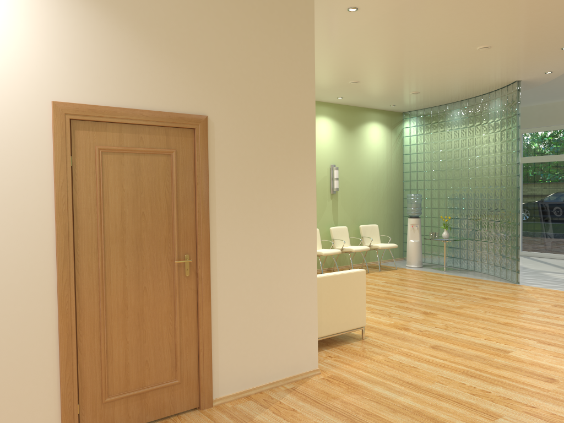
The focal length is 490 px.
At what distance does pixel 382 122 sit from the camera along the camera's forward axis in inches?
420

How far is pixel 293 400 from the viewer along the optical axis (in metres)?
3.68

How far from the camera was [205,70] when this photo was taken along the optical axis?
3499mm

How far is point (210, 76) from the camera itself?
3522mm

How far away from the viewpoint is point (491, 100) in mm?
8869

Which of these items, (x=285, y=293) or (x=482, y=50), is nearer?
(x=285, y=293)

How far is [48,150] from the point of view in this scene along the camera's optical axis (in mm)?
2891

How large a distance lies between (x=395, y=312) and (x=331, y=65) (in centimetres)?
350

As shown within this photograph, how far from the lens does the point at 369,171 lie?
10.5 metres

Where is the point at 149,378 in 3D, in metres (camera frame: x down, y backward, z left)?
(1.13, -3.31, 0.90)

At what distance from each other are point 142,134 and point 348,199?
7232 millimetres

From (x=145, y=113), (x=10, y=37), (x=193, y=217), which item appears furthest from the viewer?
(x=193, y=217)

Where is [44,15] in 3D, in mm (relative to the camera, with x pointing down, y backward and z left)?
(-1148, -2863, 1390)

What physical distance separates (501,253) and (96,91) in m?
7.69

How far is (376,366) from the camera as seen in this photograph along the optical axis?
4.36 m

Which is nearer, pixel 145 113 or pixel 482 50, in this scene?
pixel 145 113

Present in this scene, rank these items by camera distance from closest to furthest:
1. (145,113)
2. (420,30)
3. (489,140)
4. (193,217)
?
(145,113)
(193,217)
(420,30)
(489,140)

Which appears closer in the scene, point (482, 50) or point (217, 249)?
point (217, 249)

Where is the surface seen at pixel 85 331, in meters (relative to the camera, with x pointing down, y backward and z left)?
(0.75, -3.05, 1.23)

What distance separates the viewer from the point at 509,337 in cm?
518

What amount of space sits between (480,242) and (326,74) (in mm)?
4504

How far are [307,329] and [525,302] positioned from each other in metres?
4.14

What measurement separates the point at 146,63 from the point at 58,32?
55 centimetres
